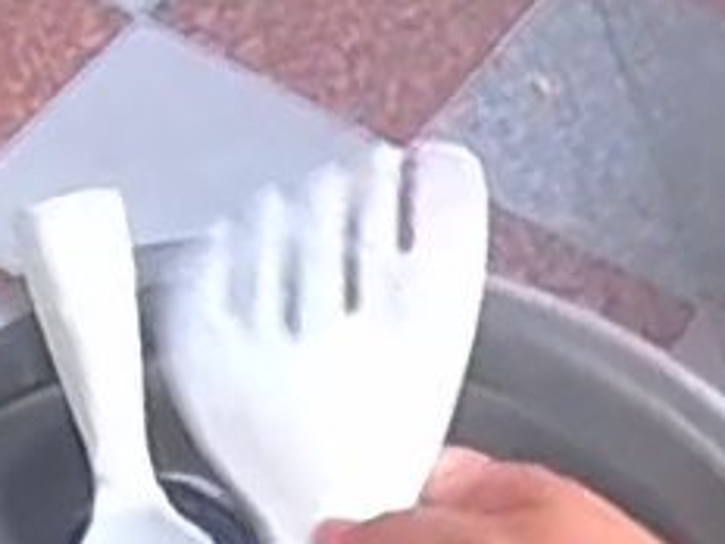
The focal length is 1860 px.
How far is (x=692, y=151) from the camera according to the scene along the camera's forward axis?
41.11 inches

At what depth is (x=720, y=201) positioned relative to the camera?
1015 mm

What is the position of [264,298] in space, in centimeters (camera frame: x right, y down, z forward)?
(-2.6, 0.7, 49.2)

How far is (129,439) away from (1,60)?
0.524m

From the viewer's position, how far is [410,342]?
46.8cm

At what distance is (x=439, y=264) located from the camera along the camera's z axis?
1.580 feet

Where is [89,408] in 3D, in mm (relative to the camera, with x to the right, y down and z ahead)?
(-88, 44, 596)

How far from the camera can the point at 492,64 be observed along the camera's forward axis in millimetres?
1087

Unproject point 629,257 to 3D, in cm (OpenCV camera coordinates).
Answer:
(14.1, -0.7, 99.9)

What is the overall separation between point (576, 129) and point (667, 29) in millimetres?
95

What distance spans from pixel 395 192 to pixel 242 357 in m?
0.066

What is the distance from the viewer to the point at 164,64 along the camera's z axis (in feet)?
3.444

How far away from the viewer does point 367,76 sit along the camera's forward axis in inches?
42.57

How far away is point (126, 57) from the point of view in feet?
3.457

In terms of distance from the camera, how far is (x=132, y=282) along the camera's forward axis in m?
0.604
